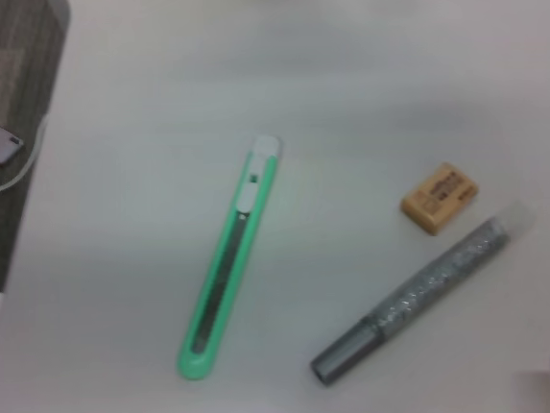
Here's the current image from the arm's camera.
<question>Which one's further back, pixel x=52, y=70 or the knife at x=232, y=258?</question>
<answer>Pixel x=52, y=70</answer>
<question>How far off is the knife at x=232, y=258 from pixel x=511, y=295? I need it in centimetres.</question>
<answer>Around 13.0 cm</answer>
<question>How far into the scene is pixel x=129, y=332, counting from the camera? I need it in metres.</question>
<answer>Around 0.268 m</answer>
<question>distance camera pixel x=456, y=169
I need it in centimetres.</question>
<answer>Around 29.3 cm</answer>
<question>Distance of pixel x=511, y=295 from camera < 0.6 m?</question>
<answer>Yes</answer>
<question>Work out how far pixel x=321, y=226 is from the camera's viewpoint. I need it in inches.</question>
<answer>Around 11.5 in</answer>
